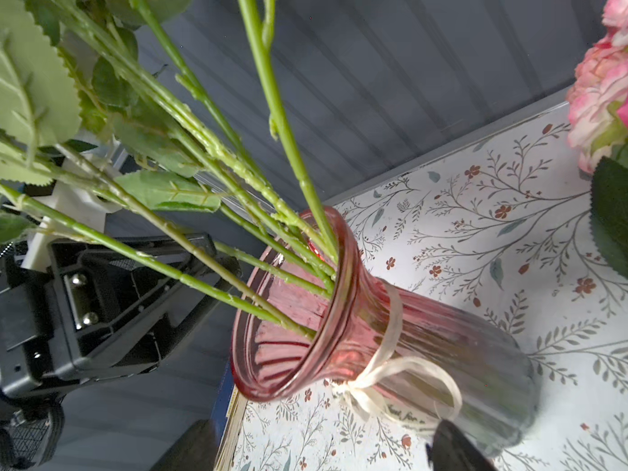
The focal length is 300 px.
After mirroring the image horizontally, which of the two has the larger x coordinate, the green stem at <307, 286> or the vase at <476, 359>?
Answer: the green stem
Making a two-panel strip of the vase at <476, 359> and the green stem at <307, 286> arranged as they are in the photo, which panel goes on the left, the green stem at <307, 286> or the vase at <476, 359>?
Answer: the green stem
